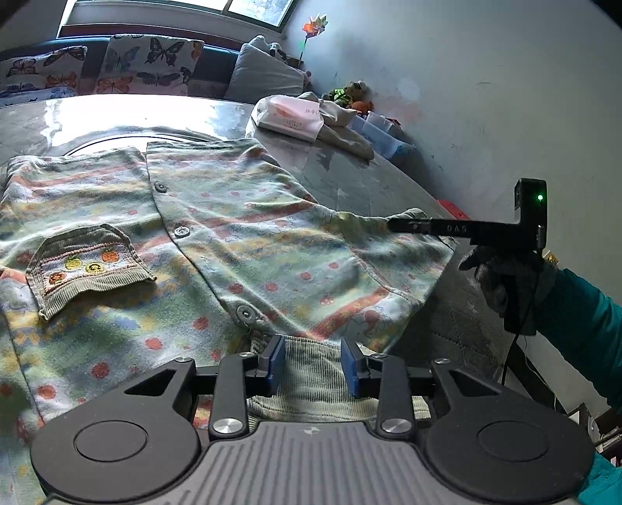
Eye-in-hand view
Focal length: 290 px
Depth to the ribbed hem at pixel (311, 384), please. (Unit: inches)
About 6.3 inches.
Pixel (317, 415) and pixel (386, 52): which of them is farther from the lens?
Pixel (386, 52).
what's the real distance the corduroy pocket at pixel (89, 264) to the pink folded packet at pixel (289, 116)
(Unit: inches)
About 17.7 inches.
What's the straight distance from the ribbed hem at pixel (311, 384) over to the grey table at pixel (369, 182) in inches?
About 16.6 inches.
